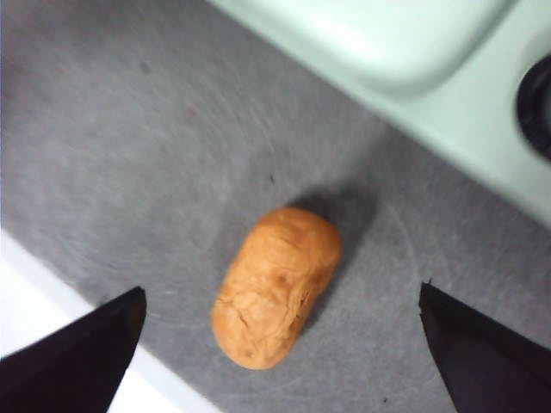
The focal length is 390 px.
Input: What's the horizontal offset of the potato from the tool tip in this view?
Output: 0.4 centimetres left, more or less.
Input: how far do the fingers have to go forward to get to the potato
Output: Estimated 5.4 centimetres.
